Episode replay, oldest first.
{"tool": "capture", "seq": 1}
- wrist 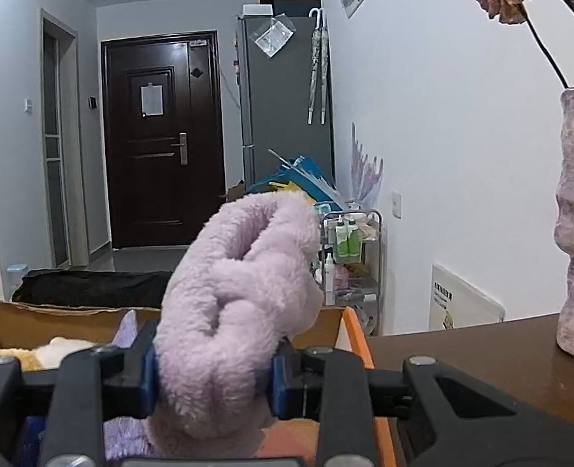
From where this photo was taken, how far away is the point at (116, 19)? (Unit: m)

about 4.13 metres

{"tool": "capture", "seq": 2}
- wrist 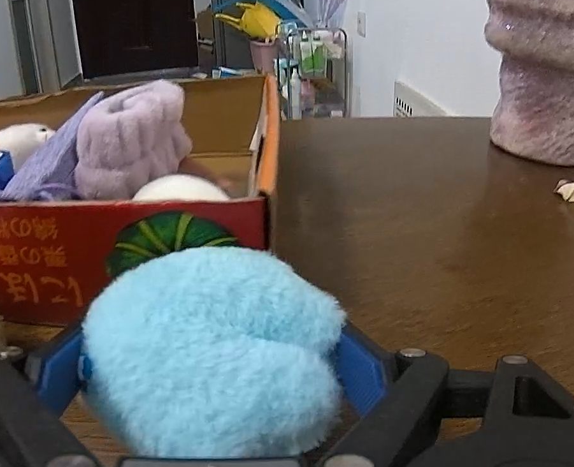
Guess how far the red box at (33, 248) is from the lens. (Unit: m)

about 0.18 metres

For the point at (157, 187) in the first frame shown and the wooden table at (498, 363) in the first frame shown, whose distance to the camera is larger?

the point at (157, 187) in the first frame shown

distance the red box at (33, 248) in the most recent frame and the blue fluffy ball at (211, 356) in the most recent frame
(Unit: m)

about 0.12 metres

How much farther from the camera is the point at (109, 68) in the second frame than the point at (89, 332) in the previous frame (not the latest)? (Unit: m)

3.89 metres

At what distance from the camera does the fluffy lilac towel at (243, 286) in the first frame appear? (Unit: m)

about 0.12 metres

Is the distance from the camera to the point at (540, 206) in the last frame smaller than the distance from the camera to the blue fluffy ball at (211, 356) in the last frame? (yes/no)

no

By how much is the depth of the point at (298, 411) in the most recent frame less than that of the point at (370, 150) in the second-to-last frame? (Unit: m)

1.95 metres

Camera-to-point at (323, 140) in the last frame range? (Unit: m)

about 0.44 metres

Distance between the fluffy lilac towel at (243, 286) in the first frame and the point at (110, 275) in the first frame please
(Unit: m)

about 1.11 metres

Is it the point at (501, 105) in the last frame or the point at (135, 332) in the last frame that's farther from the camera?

the point at (501, 105) in the last frame

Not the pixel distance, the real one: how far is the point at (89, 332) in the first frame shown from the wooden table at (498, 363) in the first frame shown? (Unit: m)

about 0.36 metres

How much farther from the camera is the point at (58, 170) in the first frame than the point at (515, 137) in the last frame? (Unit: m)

2.99 metres

